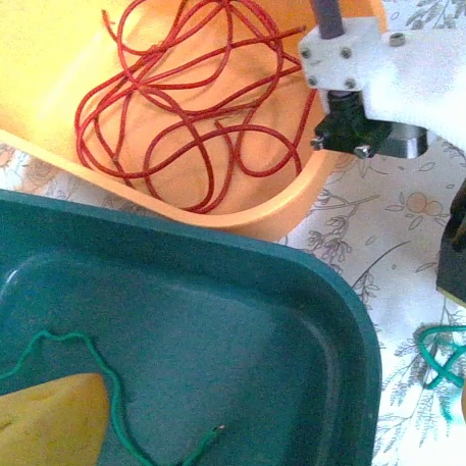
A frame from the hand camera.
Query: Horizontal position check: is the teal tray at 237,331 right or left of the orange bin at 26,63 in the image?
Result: right
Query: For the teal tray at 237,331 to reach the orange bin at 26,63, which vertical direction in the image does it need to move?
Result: up
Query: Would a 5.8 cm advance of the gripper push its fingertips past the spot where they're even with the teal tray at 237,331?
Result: no
